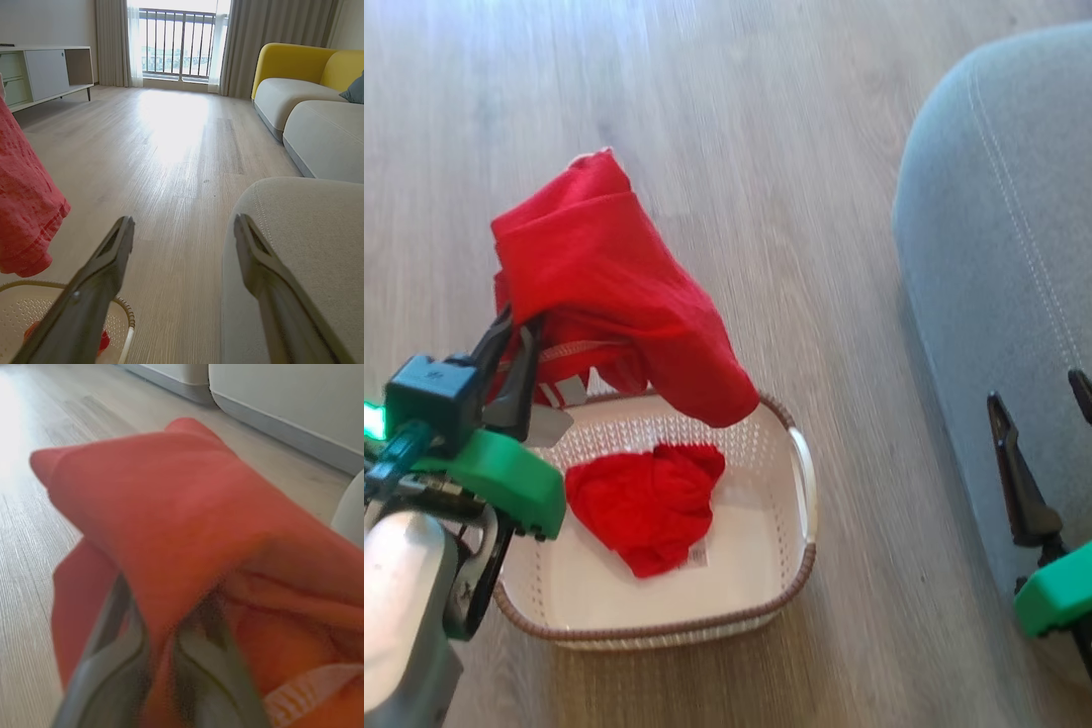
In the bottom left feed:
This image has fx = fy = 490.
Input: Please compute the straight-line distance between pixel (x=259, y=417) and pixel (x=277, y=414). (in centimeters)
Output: 10.6 centimeters.
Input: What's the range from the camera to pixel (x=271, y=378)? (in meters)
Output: 1.317 meters.
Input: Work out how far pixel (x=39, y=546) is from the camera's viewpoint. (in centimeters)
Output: 113.2 centimeters.
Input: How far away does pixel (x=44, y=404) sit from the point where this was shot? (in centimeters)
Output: 211.2 centimeters.
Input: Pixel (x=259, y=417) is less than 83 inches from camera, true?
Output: Yes.
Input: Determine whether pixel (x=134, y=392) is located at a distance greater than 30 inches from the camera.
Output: Yes.
